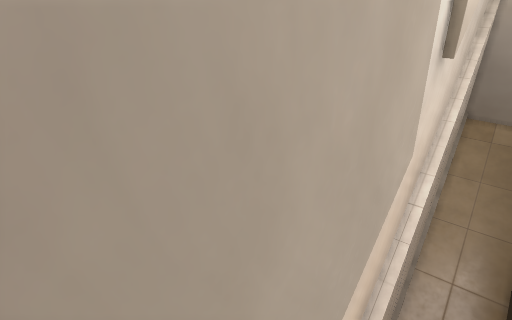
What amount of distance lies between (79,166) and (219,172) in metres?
0.060

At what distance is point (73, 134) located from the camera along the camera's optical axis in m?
0.081

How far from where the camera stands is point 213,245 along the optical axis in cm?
14.8

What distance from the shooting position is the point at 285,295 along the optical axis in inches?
9.97

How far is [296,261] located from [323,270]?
0.095 meters

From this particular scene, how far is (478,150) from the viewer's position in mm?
2698

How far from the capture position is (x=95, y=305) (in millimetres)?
102

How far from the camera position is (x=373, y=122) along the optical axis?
1.088ft

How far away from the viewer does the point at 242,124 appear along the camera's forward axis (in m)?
0.140

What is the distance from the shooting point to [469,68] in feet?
5.868

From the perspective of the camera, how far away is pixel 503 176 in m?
2.493

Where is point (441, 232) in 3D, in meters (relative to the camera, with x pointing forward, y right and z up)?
(2.324, 1.352, -0.528)

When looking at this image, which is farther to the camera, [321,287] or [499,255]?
[499,255]

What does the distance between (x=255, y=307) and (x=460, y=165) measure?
2969 millimetres

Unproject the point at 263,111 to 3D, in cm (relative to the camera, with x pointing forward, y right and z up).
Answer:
(15.1, 0.4, 2.3)

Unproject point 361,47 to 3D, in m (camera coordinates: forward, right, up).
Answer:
(0.238, 0.079, 0.084)

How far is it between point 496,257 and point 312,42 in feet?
8.576

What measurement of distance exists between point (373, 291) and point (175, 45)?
1.255 meters

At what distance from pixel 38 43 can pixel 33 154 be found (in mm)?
25

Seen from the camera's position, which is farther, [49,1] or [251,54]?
[251,54]

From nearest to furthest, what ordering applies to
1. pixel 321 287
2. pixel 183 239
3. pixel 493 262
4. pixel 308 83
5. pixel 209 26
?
pixel 209 26
pixel 183 239
pixel 308 83
pixel 321 287
pixel 493 262

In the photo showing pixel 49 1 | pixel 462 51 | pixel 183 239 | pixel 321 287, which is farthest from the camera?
pixel 462 51

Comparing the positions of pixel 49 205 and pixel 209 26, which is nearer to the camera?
pixel 49 205
